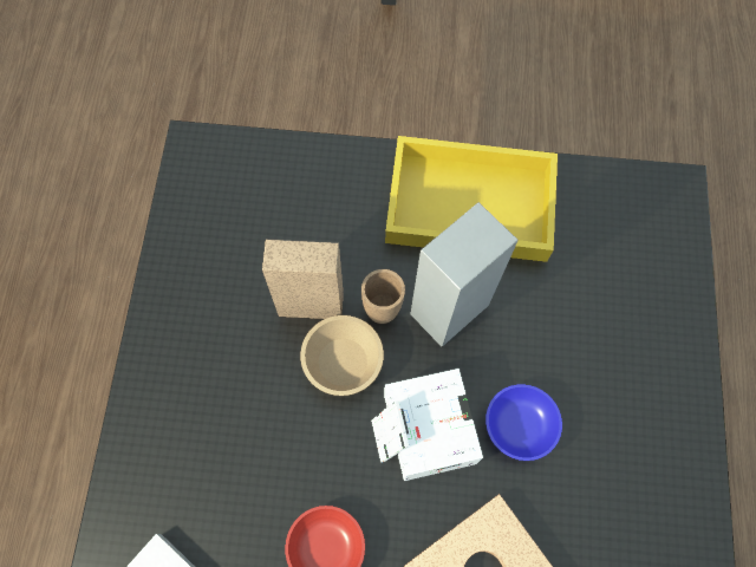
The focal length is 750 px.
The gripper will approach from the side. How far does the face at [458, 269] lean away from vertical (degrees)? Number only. 90
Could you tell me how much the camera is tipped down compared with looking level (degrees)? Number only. 69
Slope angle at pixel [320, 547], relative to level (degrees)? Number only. 0
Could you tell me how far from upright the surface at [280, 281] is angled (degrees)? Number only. 0
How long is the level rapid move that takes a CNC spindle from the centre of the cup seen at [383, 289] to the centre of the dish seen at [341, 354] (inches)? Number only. 3.1
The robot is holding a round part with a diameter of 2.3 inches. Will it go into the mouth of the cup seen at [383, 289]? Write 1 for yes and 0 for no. 0
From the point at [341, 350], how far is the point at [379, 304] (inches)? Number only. 2.8
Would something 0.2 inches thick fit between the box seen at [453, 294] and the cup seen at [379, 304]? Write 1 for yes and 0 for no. 1
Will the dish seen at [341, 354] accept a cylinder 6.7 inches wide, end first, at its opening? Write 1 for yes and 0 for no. 0
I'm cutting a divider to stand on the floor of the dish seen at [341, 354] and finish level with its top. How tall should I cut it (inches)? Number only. 1.2
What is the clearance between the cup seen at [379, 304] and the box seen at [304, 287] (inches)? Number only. 0.9
